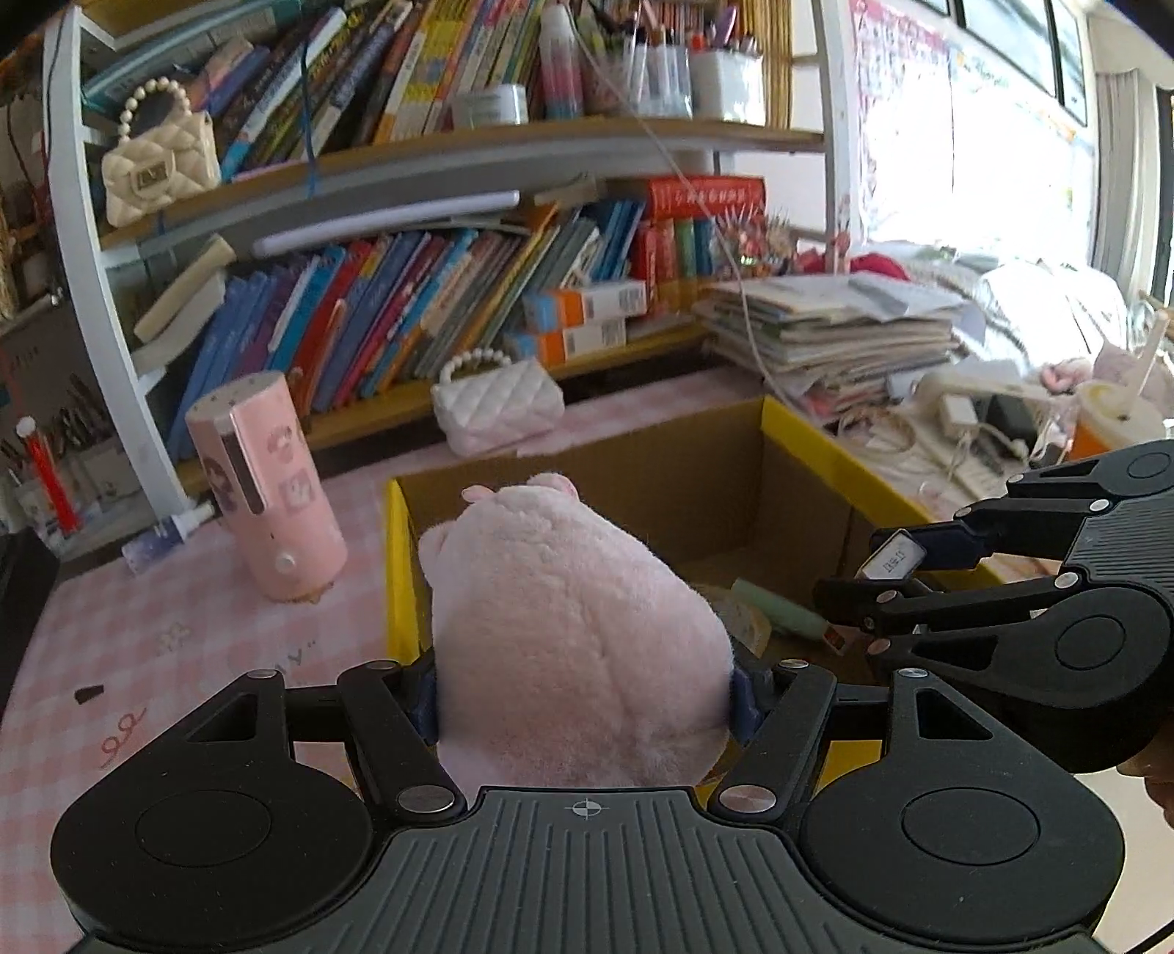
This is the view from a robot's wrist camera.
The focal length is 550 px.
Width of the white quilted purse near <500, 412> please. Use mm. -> 126 mm.
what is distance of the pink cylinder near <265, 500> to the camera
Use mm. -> 335 mm.
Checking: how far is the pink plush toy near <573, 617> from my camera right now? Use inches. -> 4.3 in.
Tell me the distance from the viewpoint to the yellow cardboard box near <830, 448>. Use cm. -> 28.1 cm.
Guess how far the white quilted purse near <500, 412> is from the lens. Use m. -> 0.531 m.
